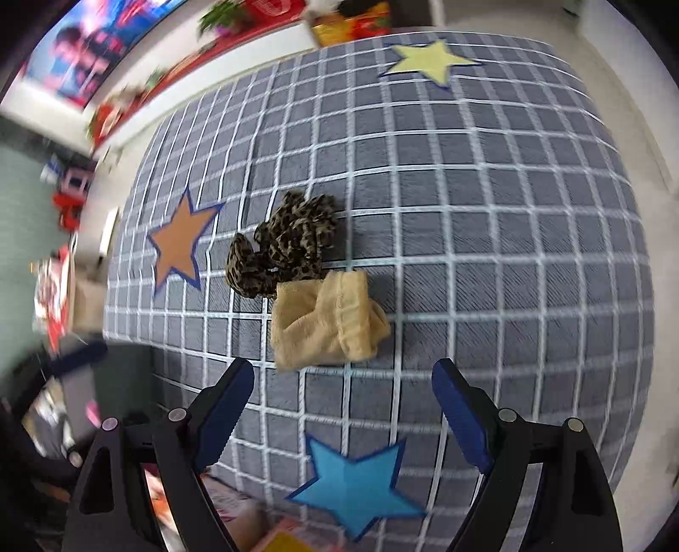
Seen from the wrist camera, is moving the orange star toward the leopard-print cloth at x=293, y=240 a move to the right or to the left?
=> right
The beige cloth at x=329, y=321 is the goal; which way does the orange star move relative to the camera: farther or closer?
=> closer
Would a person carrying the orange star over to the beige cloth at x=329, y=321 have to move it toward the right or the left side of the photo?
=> right
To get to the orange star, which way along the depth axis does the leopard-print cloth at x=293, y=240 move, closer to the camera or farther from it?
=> farther
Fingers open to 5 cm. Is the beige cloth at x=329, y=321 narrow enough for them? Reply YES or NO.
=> NO
